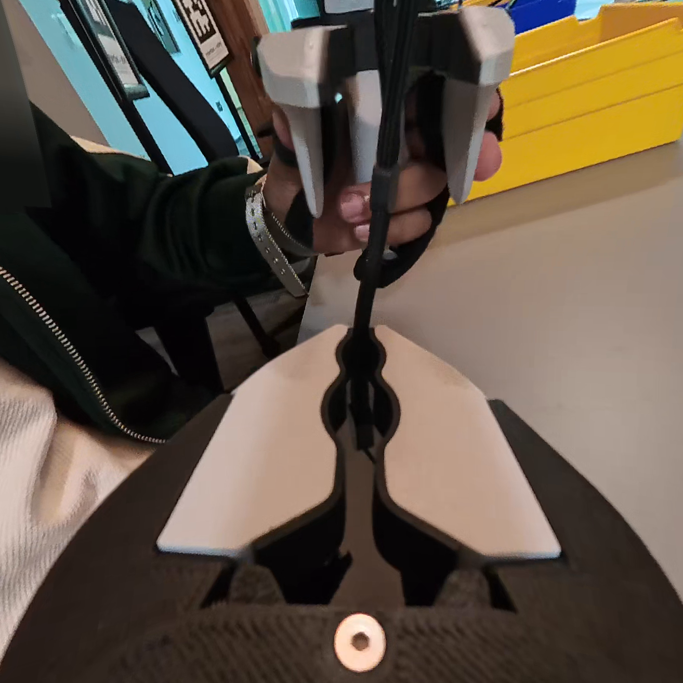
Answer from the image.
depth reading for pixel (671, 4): 37.4 centimeters
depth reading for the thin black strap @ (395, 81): 9.7 centimeters
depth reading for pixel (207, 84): 513.9 centimeters
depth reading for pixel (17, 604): 19.2 centimeters
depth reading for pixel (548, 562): 6.1 centimeters
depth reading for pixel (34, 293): 26.0 centimeters
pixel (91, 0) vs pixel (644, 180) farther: pixel (91, 0)
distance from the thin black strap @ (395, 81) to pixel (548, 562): 10.2 centimeters
